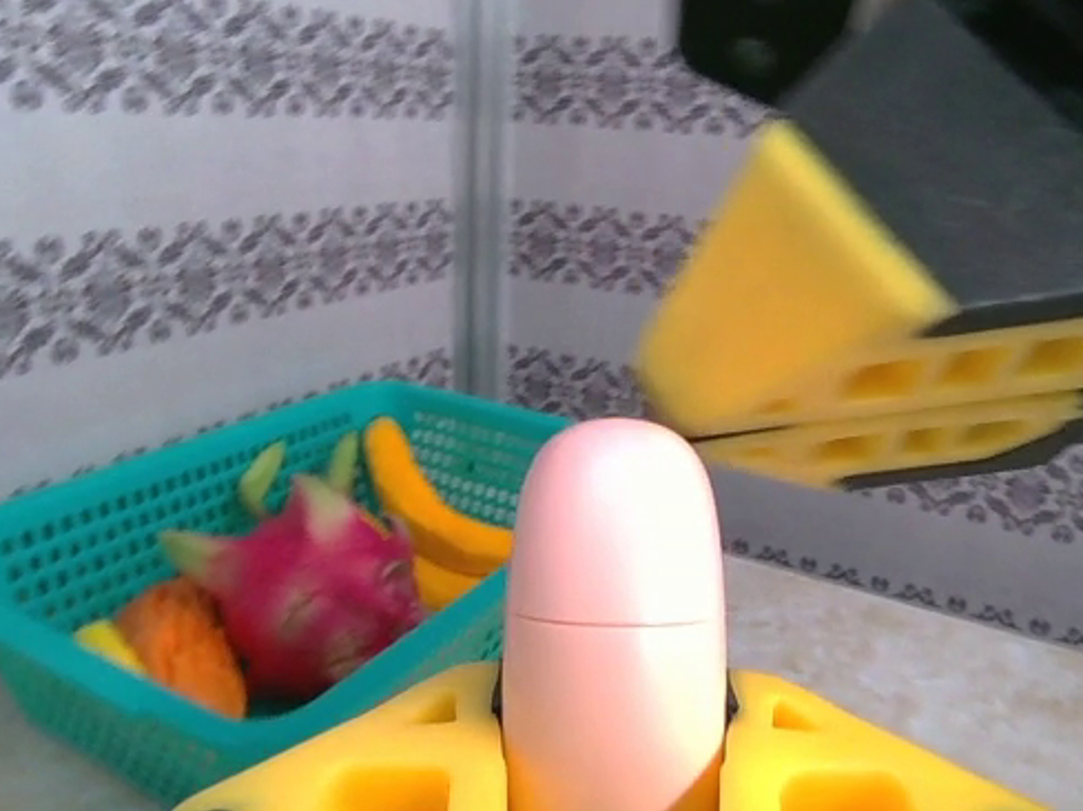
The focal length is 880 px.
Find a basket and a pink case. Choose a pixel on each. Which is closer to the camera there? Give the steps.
Basket: pixel (34, 632), depth ~ 34.8 cm
Pink case: pixel (614, 643), depth ~ 7.1 cm
Comparison: 7.1 < 34.8
Closer: pink case
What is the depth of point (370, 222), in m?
0.68
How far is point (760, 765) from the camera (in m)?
0.07
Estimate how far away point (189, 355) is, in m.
0.55
